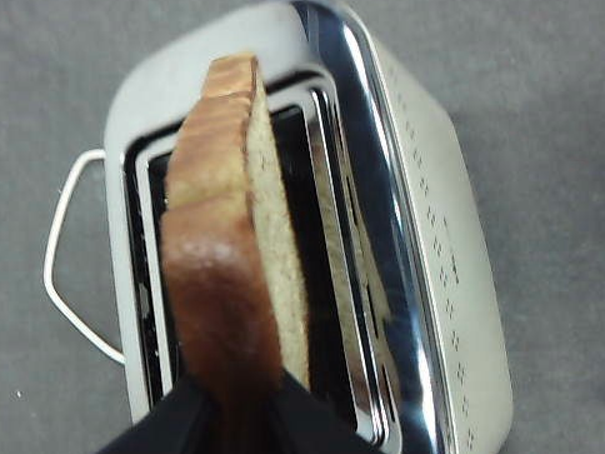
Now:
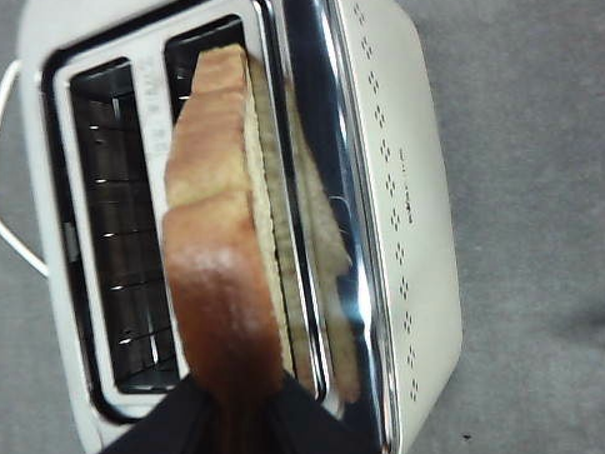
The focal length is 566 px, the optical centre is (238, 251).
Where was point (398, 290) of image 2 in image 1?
[449, 341]
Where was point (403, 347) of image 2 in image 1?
[457, 395]
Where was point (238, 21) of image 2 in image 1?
[298, 111]
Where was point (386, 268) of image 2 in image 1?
[438, 316]
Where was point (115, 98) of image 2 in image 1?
hidden
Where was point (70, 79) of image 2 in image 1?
[150, 161]
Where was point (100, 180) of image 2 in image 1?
hidden
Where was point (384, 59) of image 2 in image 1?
[425, 141]
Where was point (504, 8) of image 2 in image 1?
[530, 99]
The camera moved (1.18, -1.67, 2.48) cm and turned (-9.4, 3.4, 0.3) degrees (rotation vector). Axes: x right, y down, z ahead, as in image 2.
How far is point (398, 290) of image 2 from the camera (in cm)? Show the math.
In image 1: (449, 341)
Lens distortion: small
Corrected for the turn = (449, 341) rotated by (9.4, -3.4, -0.3) degrees = (409, 246)
Shift in y = 246 - 290 = -44 px
Pixels from centre = 246 - 251 = -5 px
Depth = (focal length · move down - pixels from centre · move ahead) / shift = (566 · (-1.67) - (-5) · 2.48) / (-44) = (-945.22 - (-12.4)) / (-44) = -932.82 / (-44) = 21.2 cm
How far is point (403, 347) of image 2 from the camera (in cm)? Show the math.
In image 1: (457, 395)
Lens distortion: small
Corrected for the turn = (457, 395) rotated by (9.4, -3.4, -0.3) degrees = (414, 296)
Shift in y = 296 - 347 = -51 px
Pixels from centre = 296 - 251 = 45 px
Depth = (focal length · move down - pixels from centre · move ahead) / shift = (566 · (-1.67) - 45 · 2.48) / (-51) = (-945.22 - 111.6) / (-51) = -1056.82 / (-51) = 20.7 cm
